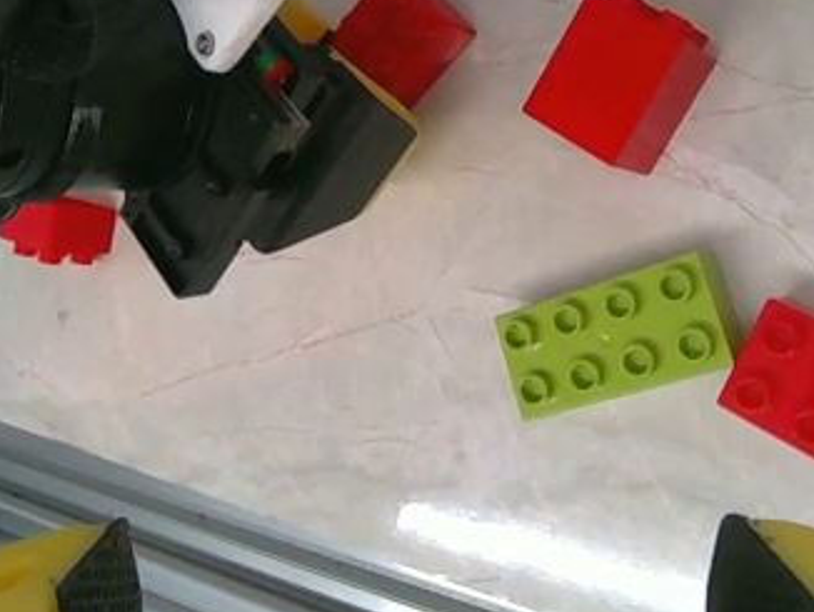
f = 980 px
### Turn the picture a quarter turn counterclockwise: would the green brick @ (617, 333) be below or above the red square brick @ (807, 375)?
below

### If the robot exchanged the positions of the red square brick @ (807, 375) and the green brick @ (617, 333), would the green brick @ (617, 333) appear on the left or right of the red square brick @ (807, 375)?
right

